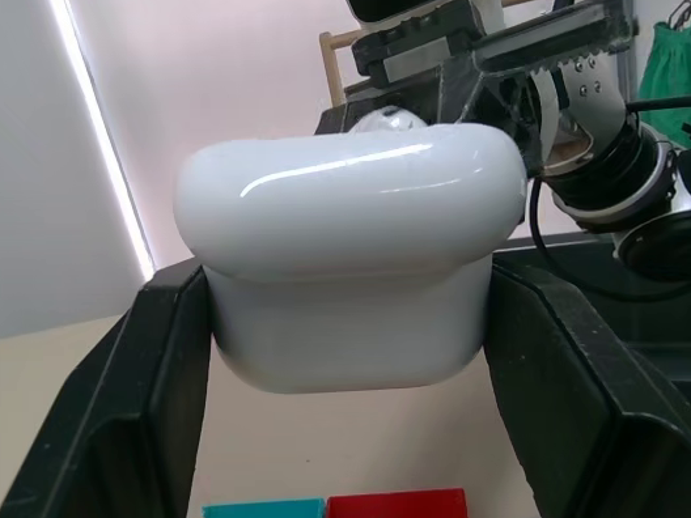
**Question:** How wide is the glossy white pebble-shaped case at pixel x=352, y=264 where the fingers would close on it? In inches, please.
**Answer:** 1.9 inches

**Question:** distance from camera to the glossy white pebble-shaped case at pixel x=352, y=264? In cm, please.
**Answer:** 7.7 centimetres

